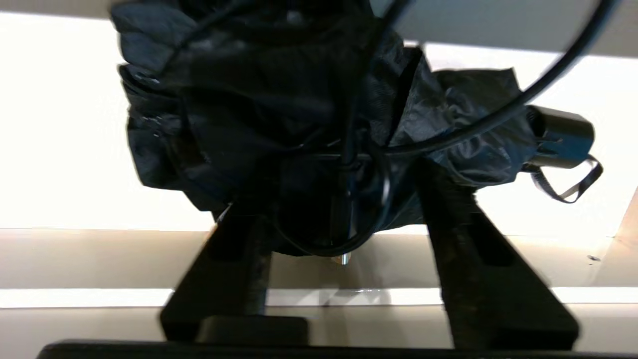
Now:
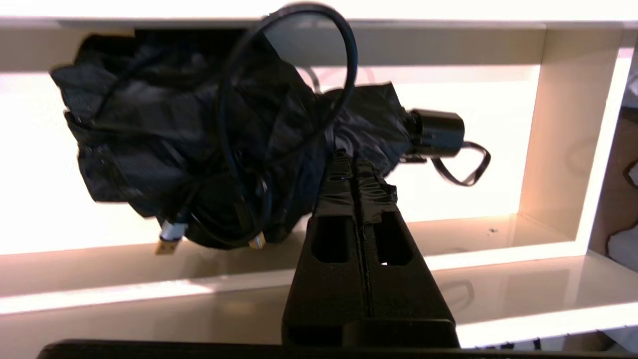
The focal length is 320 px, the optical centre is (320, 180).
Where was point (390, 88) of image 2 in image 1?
[511, 76]
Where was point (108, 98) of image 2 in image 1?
[180, 52]
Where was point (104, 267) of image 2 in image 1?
[143, 259]
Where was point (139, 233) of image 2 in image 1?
[182, 220]
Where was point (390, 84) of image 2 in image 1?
[510, 70]
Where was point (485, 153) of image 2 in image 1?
[595, 165]
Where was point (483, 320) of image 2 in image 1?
out of view
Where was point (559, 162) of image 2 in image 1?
out of view
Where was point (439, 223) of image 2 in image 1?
[527, 242]
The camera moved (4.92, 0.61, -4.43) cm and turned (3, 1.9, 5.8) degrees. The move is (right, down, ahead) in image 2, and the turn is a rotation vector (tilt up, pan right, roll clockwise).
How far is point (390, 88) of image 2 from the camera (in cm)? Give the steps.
In image 1: (511, 76)
Lens distortion: small
Without the rotation = (511, 76) rotated by (-3, -1.9, -5.8) degrees = (484, 78)
Parallax in x = 484 - 390 = 94 px
Pixels from centre = 484 - 320 = 164 px
Depth = (focal length · move right - pixels from centre · move ahead) / parallax = (320 · 4.92 - 164 · (-4.43)) / 94 = (1574.4 - (-726.52)) / 94 = 2300.92 / 94 = 24.5 cm
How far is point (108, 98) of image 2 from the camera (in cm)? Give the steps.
In image 1: (180, 52)
Lens distortion: small
Without the rotation = (180, 52) rotated by (-3, -1.9, -5.8) degrees = (158, 84)
Parallax in x = 158 - 108 = 50 px
Pixels from centre = 158 - 320 = -162 px
Depth = (focal length · move right - pixels from centre · move ahead) / parallax = (320 · 4.92 - (-162) · (-4.43)) / 50 = (1574.4 - 717.66) / 50 = 856.74 / 50 = 17.1 cm
